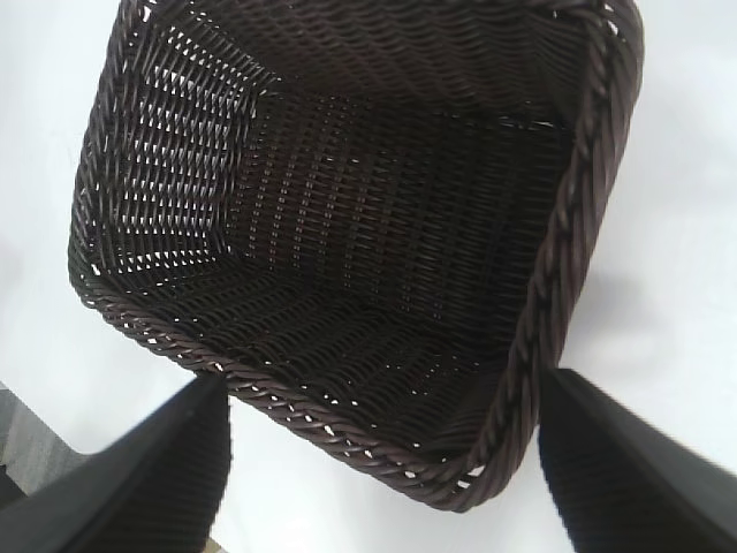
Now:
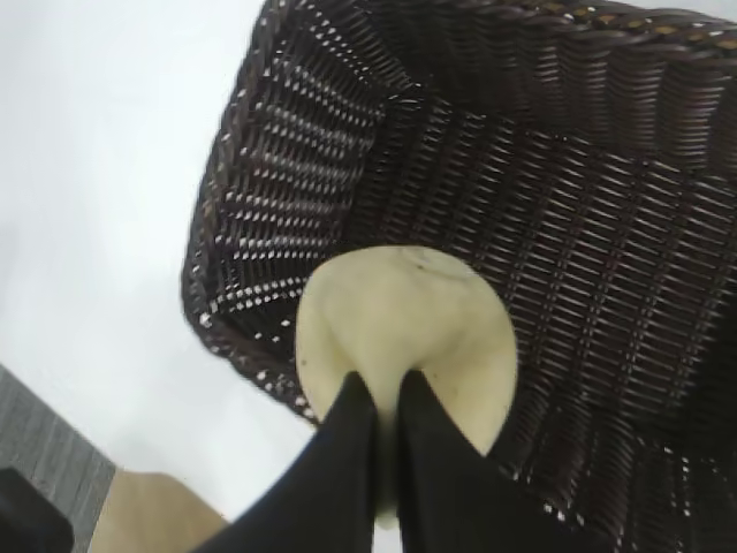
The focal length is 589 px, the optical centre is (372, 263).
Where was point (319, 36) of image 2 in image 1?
[170, 40]
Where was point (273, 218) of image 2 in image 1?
[153, 198]
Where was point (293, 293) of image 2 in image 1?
[177, 263]
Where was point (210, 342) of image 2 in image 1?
[86, 299]
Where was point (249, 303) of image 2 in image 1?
[130, 269]
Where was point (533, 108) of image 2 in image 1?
[350, 80]
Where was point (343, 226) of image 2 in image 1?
[228, 206]
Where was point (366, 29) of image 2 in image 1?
[208, 29]
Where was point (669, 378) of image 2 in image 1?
[474, 295]
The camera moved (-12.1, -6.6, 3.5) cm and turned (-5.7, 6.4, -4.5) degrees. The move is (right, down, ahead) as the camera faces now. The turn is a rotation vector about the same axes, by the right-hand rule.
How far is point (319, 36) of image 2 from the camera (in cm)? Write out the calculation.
Same point in image 1: (170, 40)
Lens distortion: small
With the camera's turn undone = (170, 40) rotated by (5.7, -6.4, 4.5) degrees = (104, -62)
Shift in x = 104 - 319 = -215 px
Pixels from centre = 104 - 372 = -268 px
Depth = (focal length * move right - pixels from centre * move ahead) / shift = (589 * (-12.1) - (-268) * 3.5) / (-215) = (-7126.9 - (-938)) / (-215) = -6188.9 / (-215) = 28.8 cm
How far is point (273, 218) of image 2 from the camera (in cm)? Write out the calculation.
Same point in image 1: (153, 198)
Lens distortion: small
With the camera's turn undone = (153, 198) rotated by (5.7, -6.4, 4.5) degrees = (78, 112)
Shift in x = 78 - 273 = -195 px
Pixels from centre = 78 - 372 = -294 px
Depth = (focal length * move right - pixels from centre * move ahead) / shift = (589 * (-12.1) - (-294) * 3.5) / (-195) = (-7126.9 - (-1029)) / (-195) = -6097.9 / (-195) = 31.3 cm
